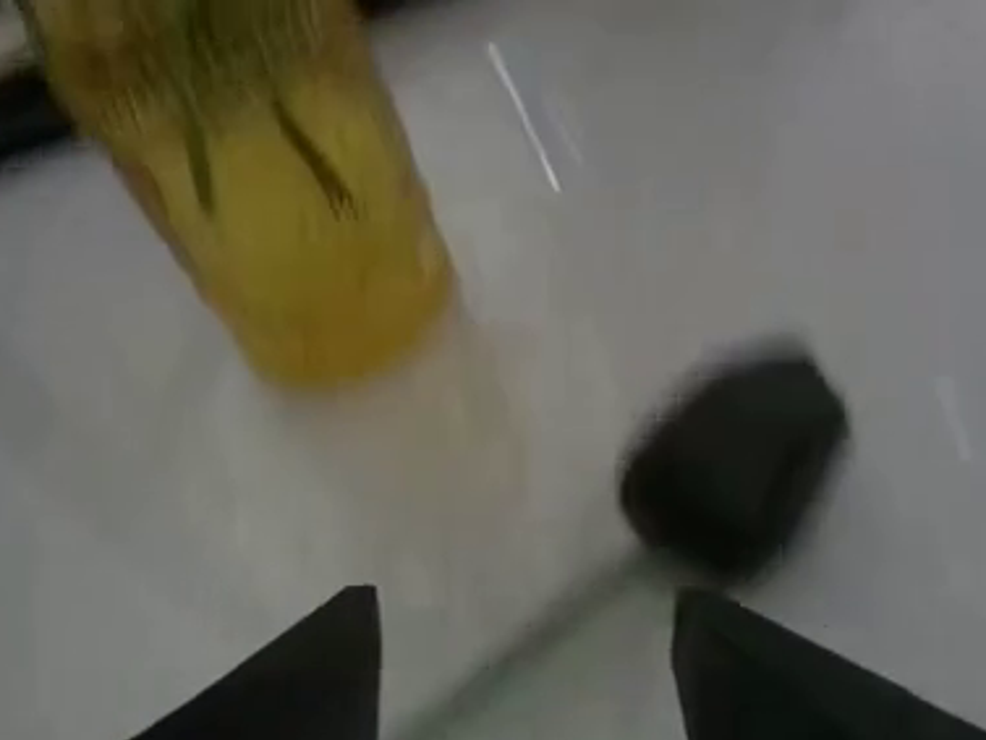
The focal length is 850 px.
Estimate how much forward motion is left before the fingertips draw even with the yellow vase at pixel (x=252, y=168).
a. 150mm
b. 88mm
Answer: b
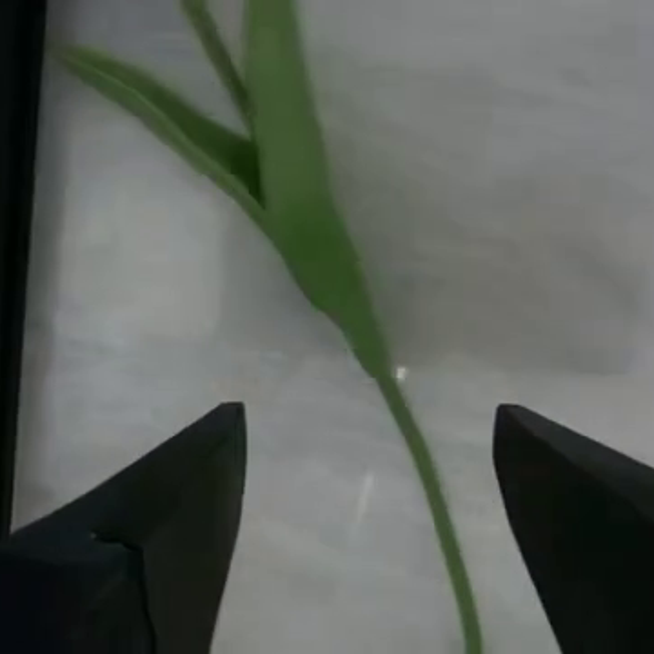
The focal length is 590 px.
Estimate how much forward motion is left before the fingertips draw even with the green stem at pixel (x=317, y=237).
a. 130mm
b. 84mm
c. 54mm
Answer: c
